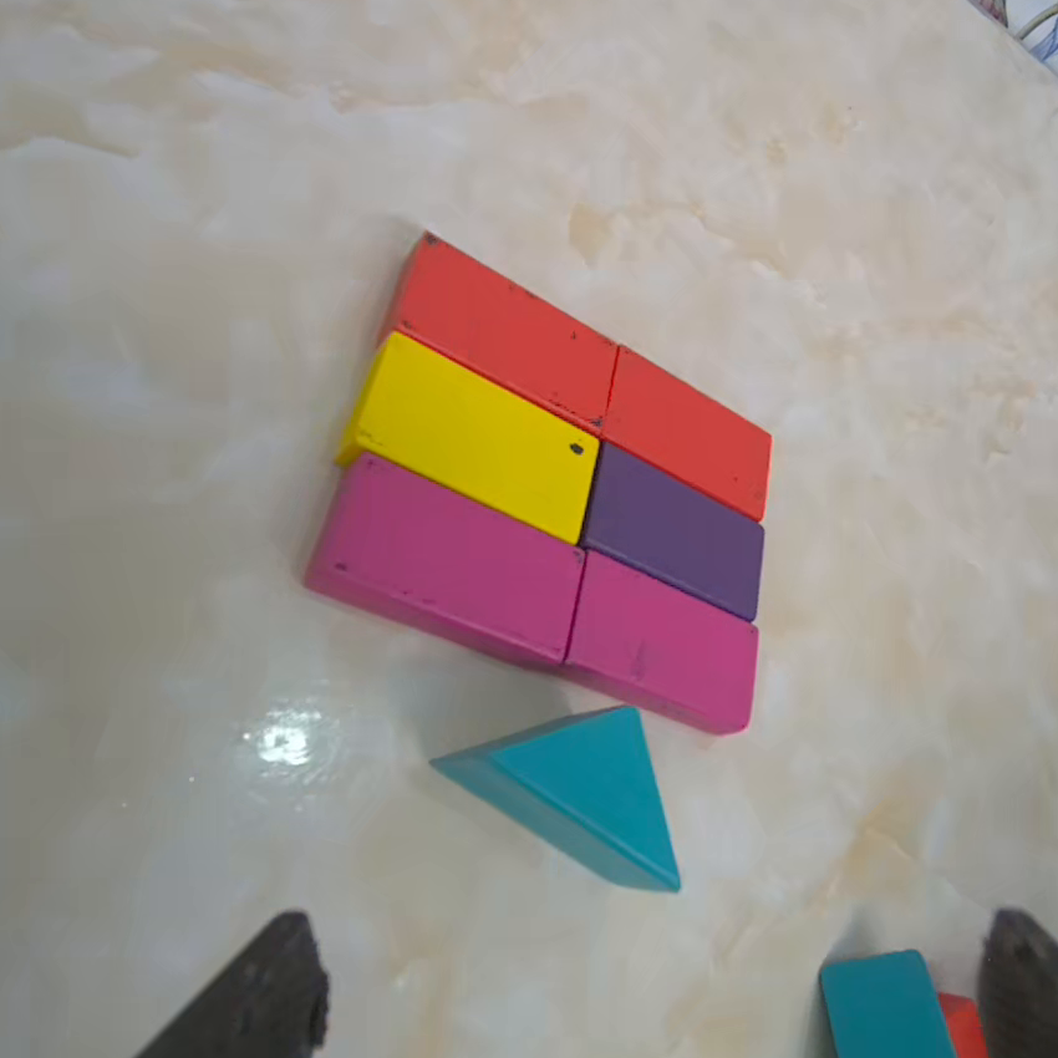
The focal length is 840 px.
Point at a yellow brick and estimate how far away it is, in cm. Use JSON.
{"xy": [438, 418], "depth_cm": 19.9}
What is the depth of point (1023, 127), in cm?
49.9
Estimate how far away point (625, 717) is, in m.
0.190
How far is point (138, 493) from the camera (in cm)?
17.0
